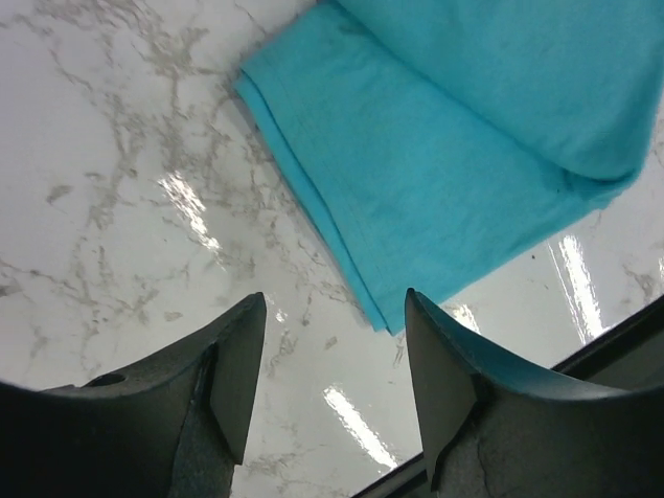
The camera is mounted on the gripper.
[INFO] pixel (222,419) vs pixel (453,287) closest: pixel (222,419)
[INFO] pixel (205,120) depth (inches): 9
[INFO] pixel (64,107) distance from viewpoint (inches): 8
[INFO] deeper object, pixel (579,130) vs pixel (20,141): pixel (579,130)
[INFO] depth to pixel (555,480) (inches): 2
